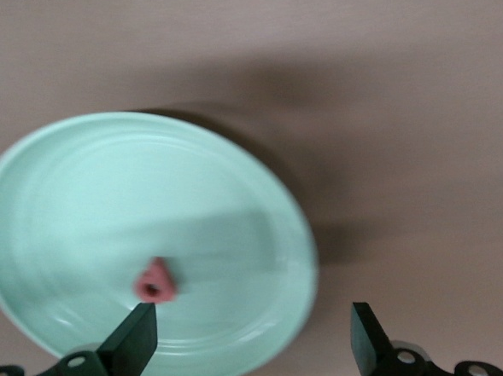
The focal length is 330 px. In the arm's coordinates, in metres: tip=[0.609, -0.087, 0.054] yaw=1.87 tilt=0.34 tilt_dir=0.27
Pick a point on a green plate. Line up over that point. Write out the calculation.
Green plate: at (113, 190)
Where the gripper would land: (259, 249)
Error right in the image ≈ -0.087 m
Error up in the image ≈ 0.041 m
Image right, in the arm's axes = (cos(yaw), sin(yaw)) = (cos(1.87), sin(1.87)) = (-0.295, 0.956)
Image up, in the arm's axes = (-sin(yaw), cos(yaw)) = (-0.956, -0.295)
Move = error right × image right + error up × image up = -0.087 × (-0.295, 0.956) + 0.041 × (-0.956, -0.295) = (-0.014, -0.095) m
Target = tip + move = (0.609, -0.087) + (-0.014, -0.095) = (0.595, -0.182) m
Distance to move = √((-0.014)² + (-0.095)²) = 0.096 m
Lined up before the move (within 0.02 m)? 0.096 ≥ 0.02, so no
